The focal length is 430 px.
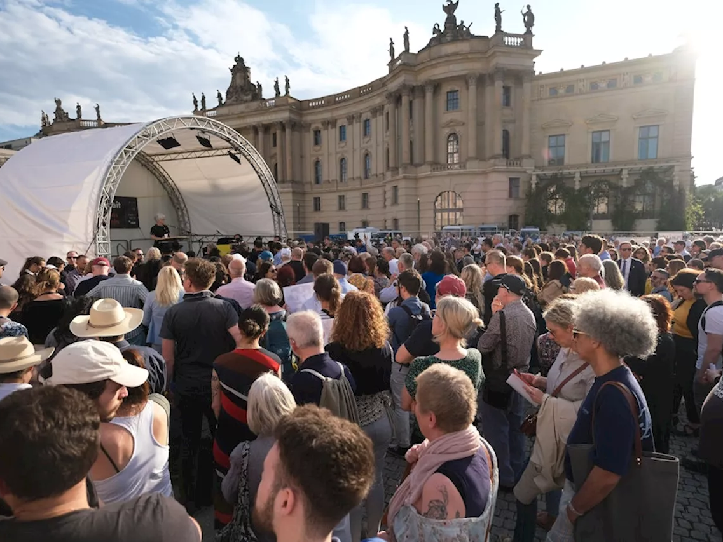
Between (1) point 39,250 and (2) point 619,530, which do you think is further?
(1) point 39,250

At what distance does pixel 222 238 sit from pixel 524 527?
70.4 feet

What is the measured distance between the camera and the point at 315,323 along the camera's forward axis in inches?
129

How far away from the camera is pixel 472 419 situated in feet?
7.17

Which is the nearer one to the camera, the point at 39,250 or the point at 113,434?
the point at 113,434

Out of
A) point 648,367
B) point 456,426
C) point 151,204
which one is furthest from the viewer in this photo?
point 151,204

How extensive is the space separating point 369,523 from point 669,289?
22.1 feet

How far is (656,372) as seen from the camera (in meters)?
4.02

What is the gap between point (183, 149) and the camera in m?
22.2

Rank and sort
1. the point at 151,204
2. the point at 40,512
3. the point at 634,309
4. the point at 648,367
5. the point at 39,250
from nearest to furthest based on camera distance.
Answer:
the point at 40,512, the point at 634,309, the point at 648,367, the point at 39,250, the point at 151,204

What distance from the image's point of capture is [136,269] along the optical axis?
25.9ft

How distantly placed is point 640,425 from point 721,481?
1.26 metres

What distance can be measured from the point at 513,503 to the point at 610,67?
42.0 metres

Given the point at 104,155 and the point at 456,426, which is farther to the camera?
the point at 104,155

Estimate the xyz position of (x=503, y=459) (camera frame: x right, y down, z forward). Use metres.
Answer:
(1.45, 1.92, 4.35)

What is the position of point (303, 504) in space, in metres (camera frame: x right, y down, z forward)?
(-0.19, 0.78, 1.44)

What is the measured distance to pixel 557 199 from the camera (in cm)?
3571

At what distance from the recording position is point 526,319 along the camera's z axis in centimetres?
427

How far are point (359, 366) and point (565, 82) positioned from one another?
4165 cm

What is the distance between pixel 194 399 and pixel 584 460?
3543 millimetres

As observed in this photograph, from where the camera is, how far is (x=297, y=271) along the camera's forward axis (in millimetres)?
8166

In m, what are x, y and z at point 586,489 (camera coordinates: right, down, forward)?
(1.26, 1.23, 2.39)

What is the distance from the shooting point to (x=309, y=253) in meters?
7.79
